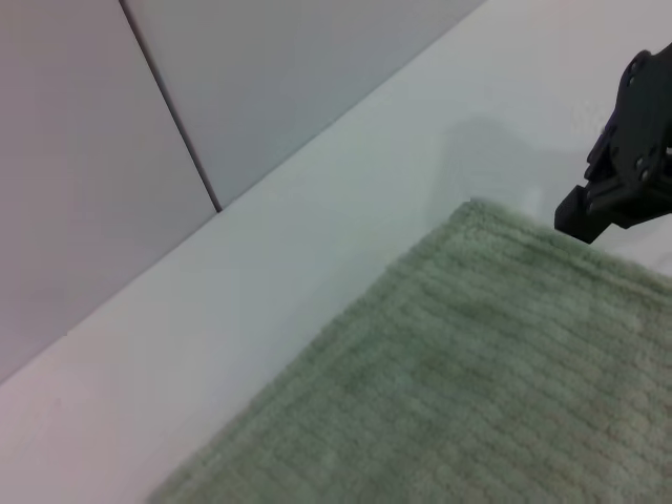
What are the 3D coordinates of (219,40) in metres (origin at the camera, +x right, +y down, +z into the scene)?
(-0.064, -0.127, 0.381)

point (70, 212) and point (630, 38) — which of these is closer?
point (70, 212)

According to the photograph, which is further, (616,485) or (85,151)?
(85,151)

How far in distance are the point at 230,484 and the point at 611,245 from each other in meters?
0.24

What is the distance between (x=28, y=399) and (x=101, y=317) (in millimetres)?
61

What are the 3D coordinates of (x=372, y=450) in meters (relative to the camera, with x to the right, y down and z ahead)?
(0.020, 0.091, 0.298)

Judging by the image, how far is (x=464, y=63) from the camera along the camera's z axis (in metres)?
0.51

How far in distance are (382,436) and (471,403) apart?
0.148 ft

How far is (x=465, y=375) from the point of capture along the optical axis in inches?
12.38

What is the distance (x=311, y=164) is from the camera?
1.506 feet

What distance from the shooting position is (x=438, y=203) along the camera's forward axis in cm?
40.6

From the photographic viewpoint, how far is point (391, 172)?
43.5 centimetres

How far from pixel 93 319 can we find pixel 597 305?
0.948ft

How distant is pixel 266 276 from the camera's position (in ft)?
1.28

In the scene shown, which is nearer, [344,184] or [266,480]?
[266,480]

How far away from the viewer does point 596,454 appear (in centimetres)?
28.0

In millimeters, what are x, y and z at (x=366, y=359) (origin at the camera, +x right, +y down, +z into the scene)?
(20, 54, 331)

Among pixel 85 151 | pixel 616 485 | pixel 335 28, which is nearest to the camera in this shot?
pixel 616 485

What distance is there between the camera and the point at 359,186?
0.43 m

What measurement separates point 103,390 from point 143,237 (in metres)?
0.10

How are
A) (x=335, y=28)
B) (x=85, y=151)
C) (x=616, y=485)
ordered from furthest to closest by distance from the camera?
1. (x=335, y=28)
2. (x=85, y=151)
3. (x=616, y=485)

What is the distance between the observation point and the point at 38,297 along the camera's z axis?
371 millimetres

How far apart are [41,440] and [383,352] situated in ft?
0.61
